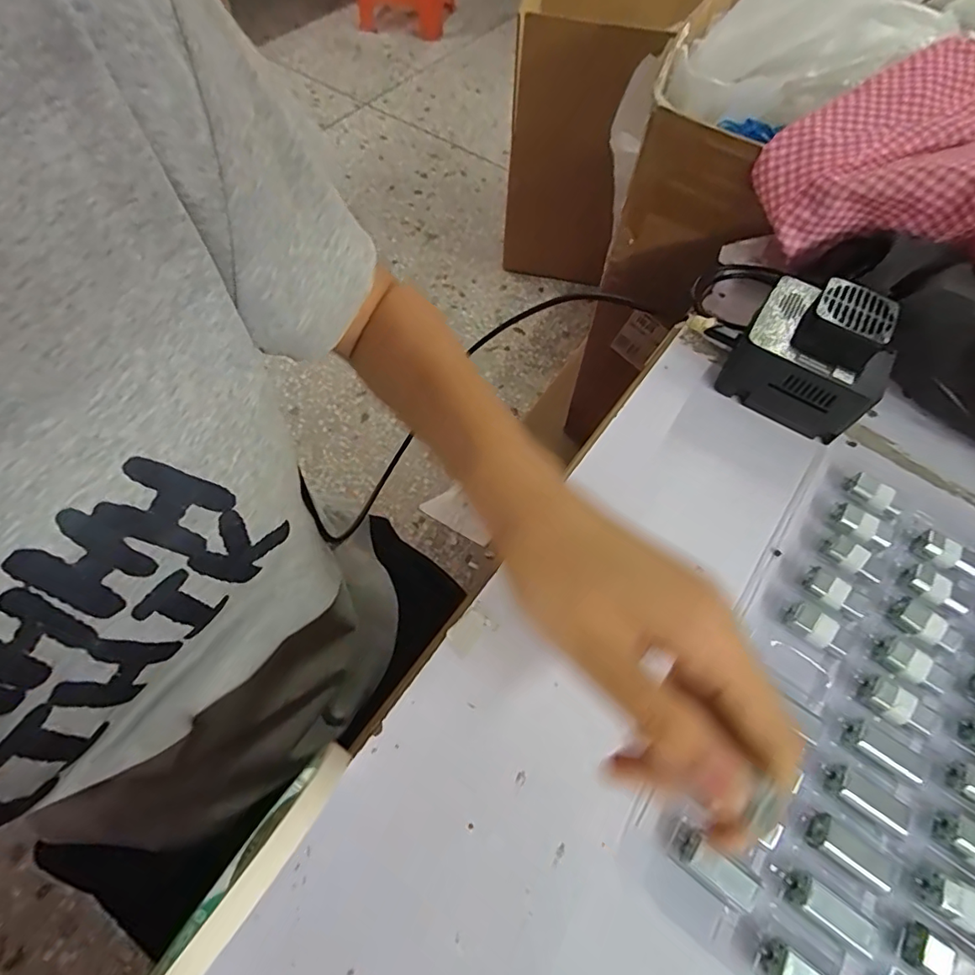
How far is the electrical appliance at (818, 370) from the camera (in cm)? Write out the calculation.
Edge pixels: (852, 282), (781, 425)
Real size ~ 9.7 cm
Apparent size = sqrt((852 - 781)**2 + (425 - 282)**2) = 160 px
Focal length ~ 510 px
Distance from the camera = focal length * real size / apparent size = 510 * 9.7 / 160 = 30.9 cm
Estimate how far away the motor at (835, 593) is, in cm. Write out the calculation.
Edge pixels: (805, 574), (867, 612)
Real size ~ 3.7 cm
Apparent size = sqrt((867 - 805)**2 + (612 - 574)**2) = 73 px
Distance from the camera = focal length * real size / apparent size = 510 * 3.7 / 73 = 25.8 cm
